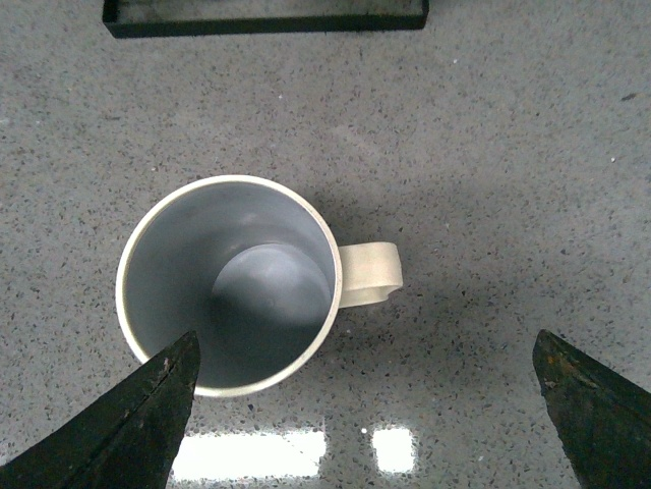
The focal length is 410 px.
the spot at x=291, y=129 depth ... 265 mm
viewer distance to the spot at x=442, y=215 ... 248 mm
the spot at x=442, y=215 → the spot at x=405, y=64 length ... 110 mm
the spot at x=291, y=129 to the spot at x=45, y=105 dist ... 170 mm
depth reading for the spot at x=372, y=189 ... 253 mm
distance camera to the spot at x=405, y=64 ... 275 mm
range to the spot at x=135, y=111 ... 271 mm
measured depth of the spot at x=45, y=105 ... 274 mm
